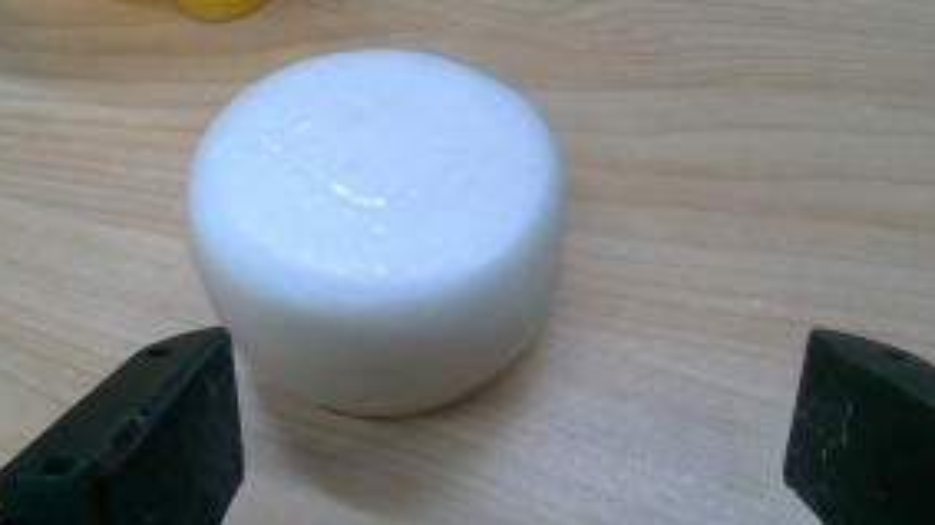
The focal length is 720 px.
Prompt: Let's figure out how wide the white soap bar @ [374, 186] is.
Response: 5.8cm

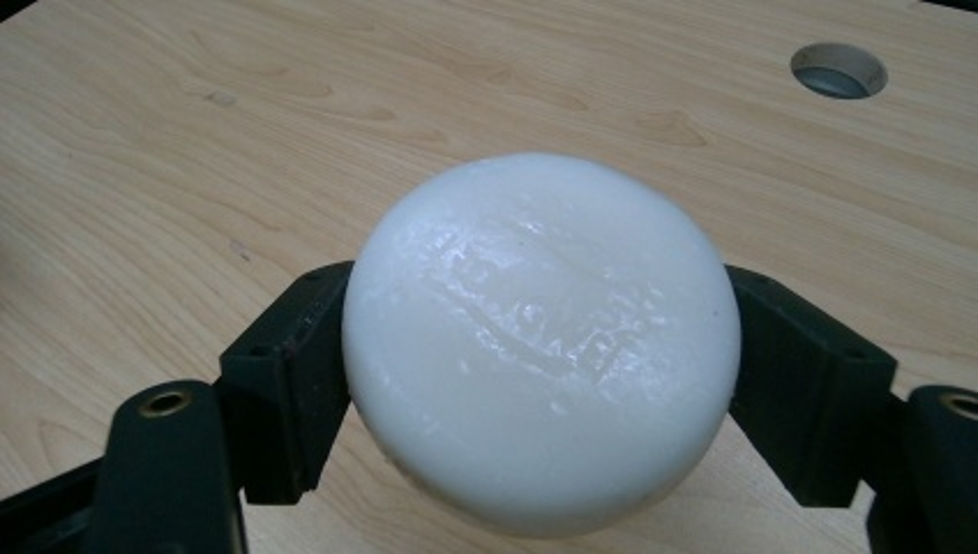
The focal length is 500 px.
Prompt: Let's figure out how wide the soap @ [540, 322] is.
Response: 6.1cm

